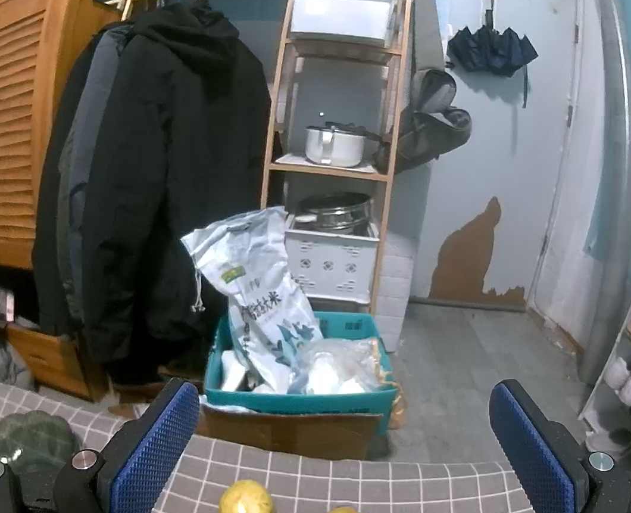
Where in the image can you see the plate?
[16, 445]

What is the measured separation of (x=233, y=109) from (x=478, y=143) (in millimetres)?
1157

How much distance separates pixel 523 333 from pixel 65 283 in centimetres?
182.2

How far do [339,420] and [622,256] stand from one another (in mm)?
1261

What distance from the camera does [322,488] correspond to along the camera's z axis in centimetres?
40.3

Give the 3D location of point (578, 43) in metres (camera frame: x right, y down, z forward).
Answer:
(1.273, -1.107, 1.255)

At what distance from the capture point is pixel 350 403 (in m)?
0.616

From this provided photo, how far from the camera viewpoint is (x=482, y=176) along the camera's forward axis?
1.558 meters

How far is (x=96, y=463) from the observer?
6.3 cm

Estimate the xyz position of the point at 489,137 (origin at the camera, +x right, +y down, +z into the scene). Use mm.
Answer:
(782, -558, 1493)

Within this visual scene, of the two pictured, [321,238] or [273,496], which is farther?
[321,238]

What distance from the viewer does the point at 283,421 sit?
2.026 feet

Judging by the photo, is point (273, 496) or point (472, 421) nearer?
point (273, 496)

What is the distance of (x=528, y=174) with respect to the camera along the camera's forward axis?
1531 mm

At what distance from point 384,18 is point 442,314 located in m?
1.388

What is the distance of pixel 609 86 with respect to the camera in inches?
42.64

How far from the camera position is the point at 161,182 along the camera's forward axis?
663 mm

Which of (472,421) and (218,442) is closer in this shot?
(218,442)
